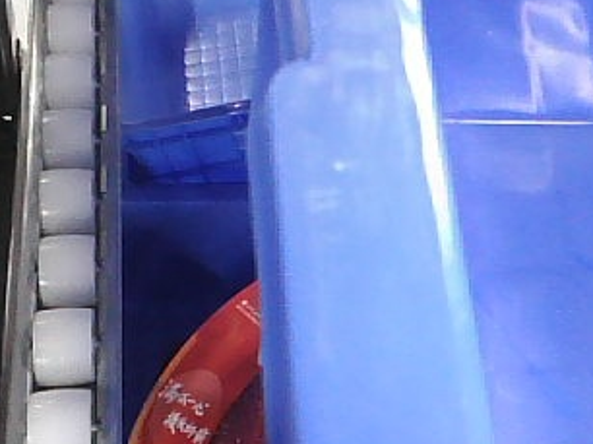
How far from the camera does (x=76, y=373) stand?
1.327 ft

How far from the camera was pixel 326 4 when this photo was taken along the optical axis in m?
0.117

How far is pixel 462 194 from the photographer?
1.030 feet

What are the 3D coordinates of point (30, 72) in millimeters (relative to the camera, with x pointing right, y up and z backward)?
(-121, 68, -454)

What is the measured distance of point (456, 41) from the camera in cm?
30.1

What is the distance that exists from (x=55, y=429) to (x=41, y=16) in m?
0.219

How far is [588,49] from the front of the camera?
0.307 metres

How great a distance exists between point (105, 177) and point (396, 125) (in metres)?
0.336

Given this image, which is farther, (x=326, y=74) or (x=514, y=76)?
(x=514, y=76)

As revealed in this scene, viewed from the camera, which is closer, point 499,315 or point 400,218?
point 400,218

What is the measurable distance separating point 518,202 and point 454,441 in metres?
0.235

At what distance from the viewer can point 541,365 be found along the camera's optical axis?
29.0 cm

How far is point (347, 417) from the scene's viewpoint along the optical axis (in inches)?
3.59

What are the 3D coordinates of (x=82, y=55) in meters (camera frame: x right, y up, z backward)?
(-0.102, 0.080, -0.472)

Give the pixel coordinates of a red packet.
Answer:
[190, 398]

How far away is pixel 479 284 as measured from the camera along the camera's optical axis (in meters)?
0.298

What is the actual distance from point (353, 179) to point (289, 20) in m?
0.026
